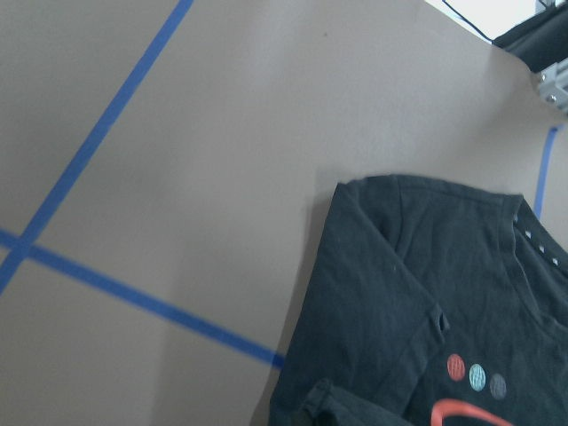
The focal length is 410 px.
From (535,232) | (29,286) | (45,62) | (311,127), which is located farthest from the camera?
(535,232)

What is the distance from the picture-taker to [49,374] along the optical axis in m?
0.255

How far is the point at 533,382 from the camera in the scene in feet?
1.193

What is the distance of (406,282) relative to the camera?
0.350 meters

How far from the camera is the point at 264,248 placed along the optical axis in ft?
1.053

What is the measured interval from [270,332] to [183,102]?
0.191 m

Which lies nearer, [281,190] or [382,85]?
[281,190]

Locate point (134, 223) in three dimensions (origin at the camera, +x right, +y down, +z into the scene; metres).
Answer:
(-0.107, 0.005, 0.294)

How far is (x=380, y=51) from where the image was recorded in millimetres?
412

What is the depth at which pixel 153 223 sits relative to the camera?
0.298 m

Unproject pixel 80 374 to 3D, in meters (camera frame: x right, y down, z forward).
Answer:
(-0.129, 0.101, 0.260)

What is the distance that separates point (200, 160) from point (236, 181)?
3.2 centimetres

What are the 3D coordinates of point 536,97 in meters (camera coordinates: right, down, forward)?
(0.290, -0.136, 0.473)

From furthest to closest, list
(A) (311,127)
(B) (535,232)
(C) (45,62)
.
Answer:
(B) (535,232) → (A) (311,127) → (C) (45,62)

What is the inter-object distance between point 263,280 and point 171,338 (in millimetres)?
77

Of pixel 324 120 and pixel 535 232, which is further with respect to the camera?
pixel 535 232

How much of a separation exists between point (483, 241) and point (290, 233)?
0.633ft

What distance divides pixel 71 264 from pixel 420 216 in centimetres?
28.5

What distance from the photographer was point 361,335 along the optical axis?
32.3cm

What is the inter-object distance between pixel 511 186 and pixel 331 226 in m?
0.217

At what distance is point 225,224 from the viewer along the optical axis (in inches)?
12.40

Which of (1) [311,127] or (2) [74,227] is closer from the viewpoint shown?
(2) [74,227]

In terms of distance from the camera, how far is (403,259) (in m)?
0.354
